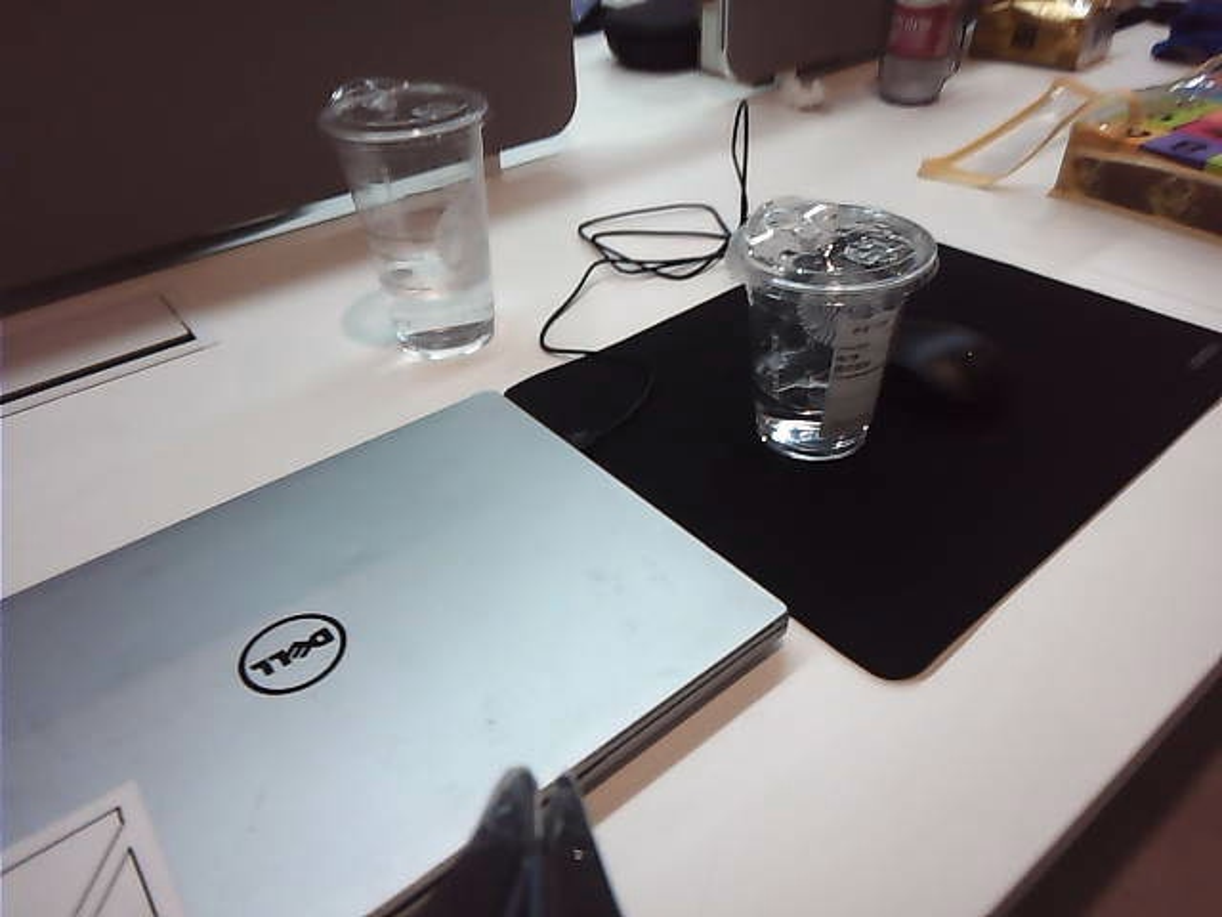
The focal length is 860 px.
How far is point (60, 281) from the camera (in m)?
0.653
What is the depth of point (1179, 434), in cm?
45.7
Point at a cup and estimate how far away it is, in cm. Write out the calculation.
Position in the image: (409, 142)
Edges: (401, 81), (411, 354)
Span in pixels = √((411 − 401)² + (354 − 81)²) = 273 px
True span ≈ 16.2 cm
Depth = focal length × true span ÷ span in pixels = 860 × 16.2 ÷ 273 = 51.0 cm
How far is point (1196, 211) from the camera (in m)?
0.650
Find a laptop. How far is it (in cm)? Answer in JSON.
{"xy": [270, 705], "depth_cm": 32.0}
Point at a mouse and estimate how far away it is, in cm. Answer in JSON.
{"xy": [944, 363], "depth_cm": 47.0}
